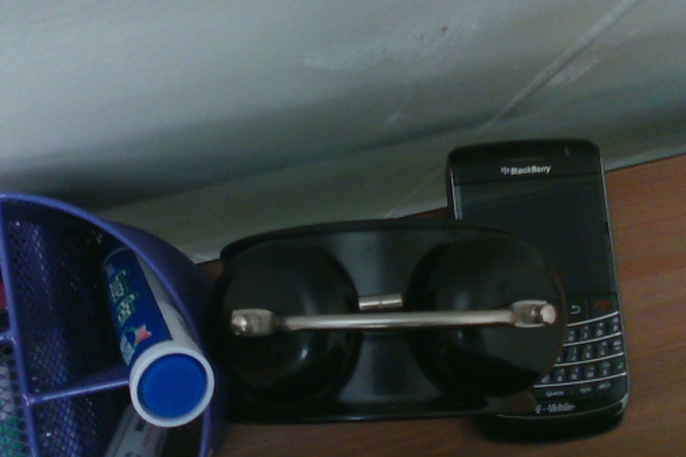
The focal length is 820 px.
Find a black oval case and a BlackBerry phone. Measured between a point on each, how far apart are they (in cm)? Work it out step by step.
Black oval case: pixel (382, 323), depth ≈ 19.2 cm
BlackBerry phone: pixel (574, 223), depth ≈ 30.4 cm
Gap across the image ≈ 8.2 cm
Depth gap = 30.4 - 19.2 = 11.2 cm
Distance = √(gap across the image² + depth gap²) = √(8.2² + 11.2²) = 13.9 cm
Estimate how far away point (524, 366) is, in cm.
20.6
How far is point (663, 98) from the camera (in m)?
0.364
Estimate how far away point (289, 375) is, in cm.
20.2
